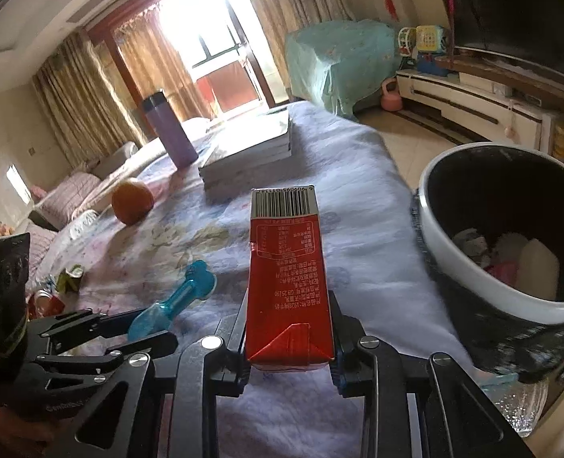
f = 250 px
Prompt: How big is the depth gap between pixel (416, 107) and pixel (453, 55)?
[A] 0.50 m [B] 0.29 m [C] 0.17 m [D] 0.86 m
Response: A

Prompt: How big is the depth gap between pixel (313, 66) and pixel (450, 333)?
[A] 0.84 m [B] 0.46 m [C] 1.53 m
Response: C

Prompt: How big is the depth gap between pixel (182, 89) and pixel (369, 101)?
[A] 1.55 m [B] 0.73 m
Response: A

Prompt: Estimate the camera's range to pixel (278, 283).
[A] 0.09 m [B] 0.20 m
Response: A

Prompt: If I drew a straight line from pixel (453, 55) to pixel (278, 283), how long would it be?
[A] 1.60 m [B] 0.75 m
Response: A

